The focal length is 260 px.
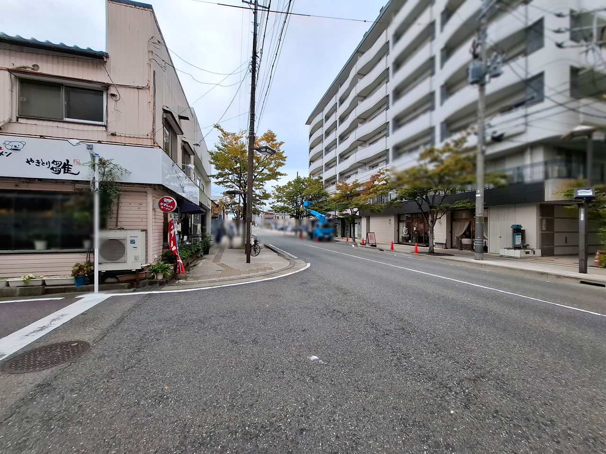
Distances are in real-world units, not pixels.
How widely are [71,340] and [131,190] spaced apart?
16.8 ft

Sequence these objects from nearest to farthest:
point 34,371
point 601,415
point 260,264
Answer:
point 601,415 < point 34,371 < point 260,264

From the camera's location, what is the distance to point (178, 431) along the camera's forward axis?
224 centimetres

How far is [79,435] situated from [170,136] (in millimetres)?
10641

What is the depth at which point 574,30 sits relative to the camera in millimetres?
653

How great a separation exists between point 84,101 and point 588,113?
10.6m

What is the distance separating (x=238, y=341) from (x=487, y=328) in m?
4.03

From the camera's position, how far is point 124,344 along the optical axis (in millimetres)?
3775

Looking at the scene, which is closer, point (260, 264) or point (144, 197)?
point (144, 197)

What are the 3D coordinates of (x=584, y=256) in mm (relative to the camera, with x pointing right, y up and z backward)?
(9711, -1019, -9094)

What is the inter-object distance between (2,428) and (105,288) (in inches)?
217

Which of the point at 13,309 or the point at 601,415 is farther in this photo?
the point at 13,309

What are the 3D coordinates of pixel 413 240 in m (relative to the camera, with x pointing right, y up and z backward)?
(7.50, -0.92, -17.92)

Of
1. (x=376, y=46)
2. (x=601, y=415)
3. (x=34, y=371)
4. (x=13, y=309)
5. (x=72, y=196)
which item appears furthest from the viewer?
(x=72, y=196)

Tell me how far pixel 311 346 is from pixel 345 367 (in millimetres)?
670

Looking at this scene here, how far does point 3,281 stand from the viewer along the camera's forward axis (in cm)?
659

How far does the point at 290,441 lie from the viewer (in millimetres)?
2148

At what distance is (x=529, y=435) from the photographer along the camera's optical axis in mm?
2186

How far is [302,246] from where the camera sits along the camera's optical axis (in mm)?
22547

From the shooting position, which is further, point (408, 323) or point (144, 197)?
point (144, 197)

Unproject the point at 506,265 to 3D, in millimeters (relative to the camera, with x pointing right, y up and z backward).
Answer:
(8580, -1608, -11141)

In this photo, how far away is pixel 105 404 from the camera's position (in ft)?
8.39

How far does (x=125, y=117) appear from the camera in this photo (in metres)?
7.93
